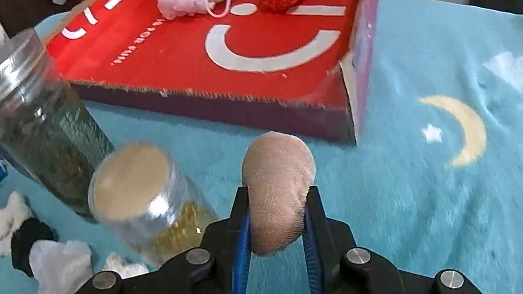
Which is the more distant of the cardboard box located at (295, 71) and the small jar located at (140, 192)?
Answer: the cardboard box
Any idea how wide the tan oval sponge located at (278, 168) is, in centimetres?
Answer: 2.2 centimetres
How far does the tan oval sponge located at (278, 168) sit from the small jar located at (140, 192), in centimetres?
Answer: 5.2 centimetres
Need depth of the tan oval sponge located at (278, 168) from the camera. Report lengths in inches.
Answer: 4.5 inches
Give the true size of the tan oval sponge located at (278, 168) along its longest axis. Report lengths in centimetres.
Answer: 4.6 centimetres
